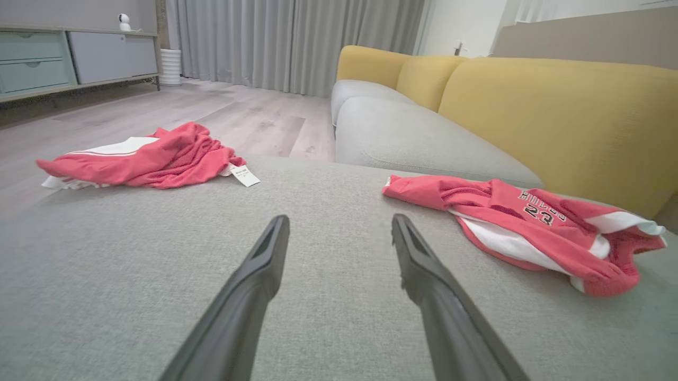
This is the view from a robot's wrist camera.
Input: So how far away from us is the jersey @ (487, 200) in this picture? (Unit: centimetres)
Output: 31.8 cm or so.
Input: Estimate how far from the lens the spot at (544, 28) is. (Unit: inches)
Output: It's about 48.5 in away.
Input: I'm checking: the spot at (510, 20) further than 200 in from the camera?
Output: Nope
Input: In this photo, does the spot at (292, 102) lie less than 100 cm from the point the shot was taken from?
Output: Nope
